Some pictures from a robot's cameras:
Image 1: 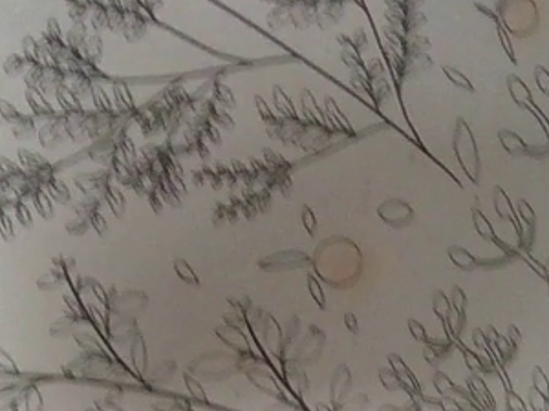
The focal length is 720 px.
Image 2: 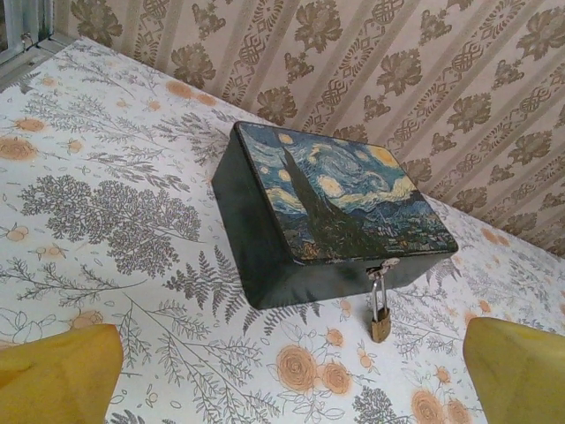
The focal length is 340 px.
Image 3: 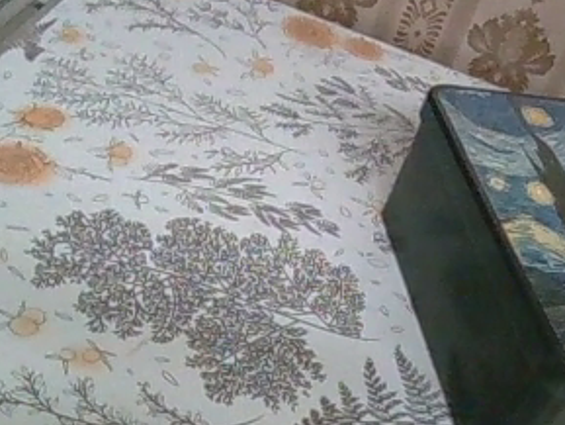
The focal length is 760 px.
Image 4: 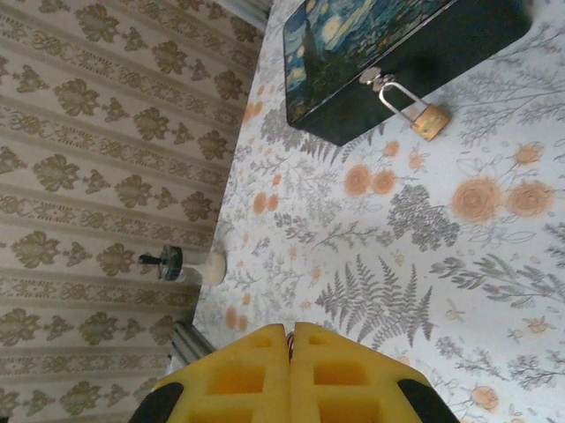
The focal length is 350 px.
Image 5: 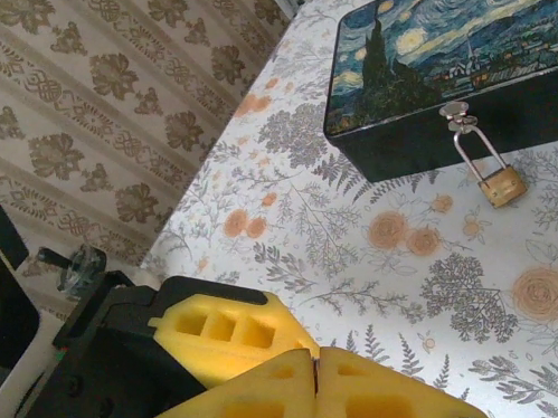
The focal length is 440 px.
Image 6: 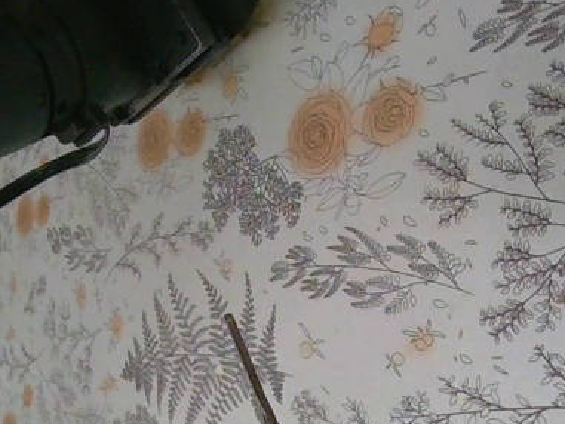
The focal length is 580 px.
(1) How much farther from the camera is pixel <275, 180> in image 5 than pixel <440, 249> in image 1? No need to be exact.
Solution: 16 inches
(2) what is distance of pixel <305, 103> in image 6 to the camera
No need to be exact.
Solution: 12 inches
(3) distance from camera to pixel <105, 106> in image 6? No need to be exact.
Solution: 10 inches
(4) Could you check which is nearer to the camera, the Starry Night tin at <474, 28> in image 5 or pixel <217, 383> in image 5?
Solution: pixel <217, 383> in image 5
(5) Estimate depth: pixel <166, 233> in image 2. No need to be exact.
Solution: 13 inches
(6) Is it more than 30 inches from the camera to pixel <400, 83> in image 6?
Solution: no
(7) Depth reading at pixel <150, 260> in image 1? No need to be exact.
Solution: 5 inches
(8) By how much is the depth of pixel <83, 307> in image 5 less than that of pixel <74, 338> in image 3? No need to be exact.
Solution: 7 inches
